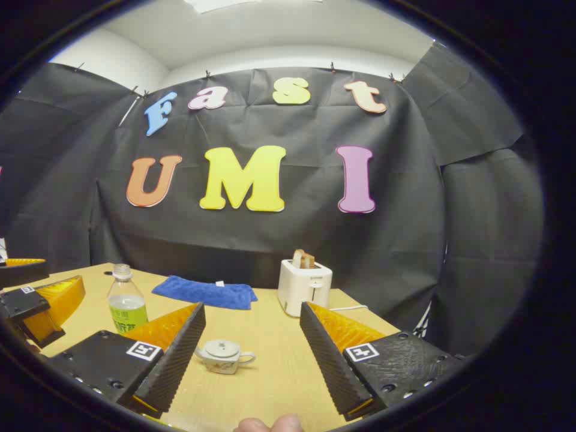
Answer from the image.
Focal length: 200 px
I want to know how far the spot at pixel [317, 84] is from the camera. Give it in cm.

85.8 cm.

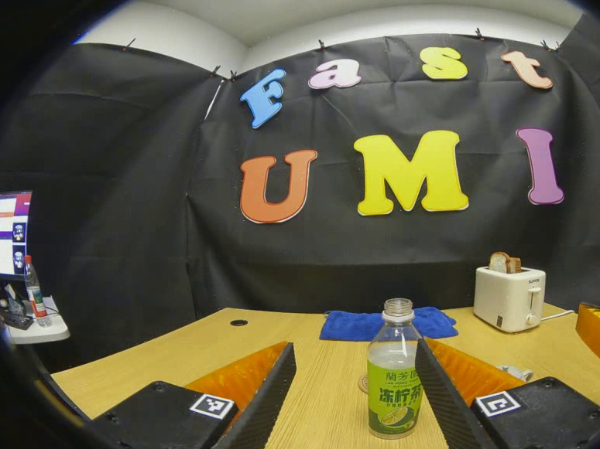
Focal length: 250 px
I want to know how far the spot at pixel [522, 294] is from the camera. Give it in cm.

33.7 cm.

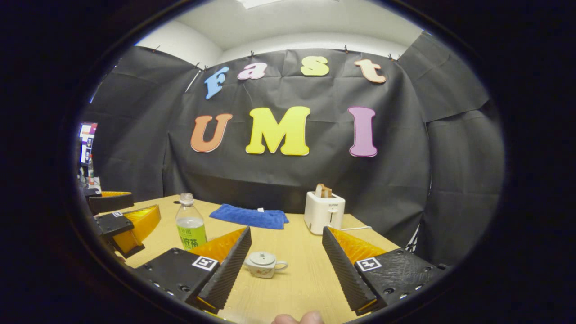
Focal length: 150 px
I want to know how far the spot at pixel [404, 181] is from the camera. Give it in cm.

58.9 cm.

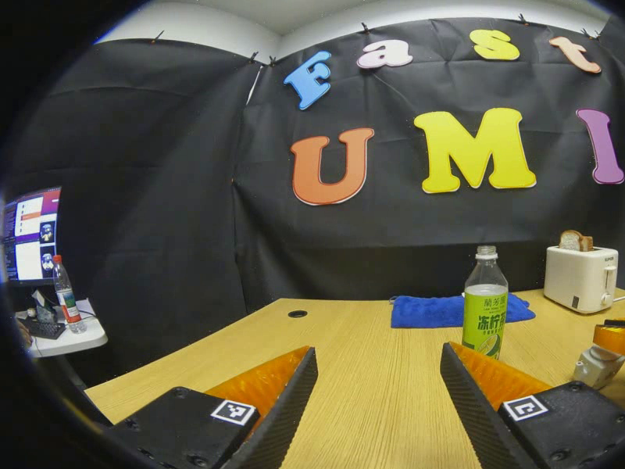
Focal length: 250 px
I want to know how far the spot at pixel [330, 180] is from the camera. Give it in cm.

77.0 cm.

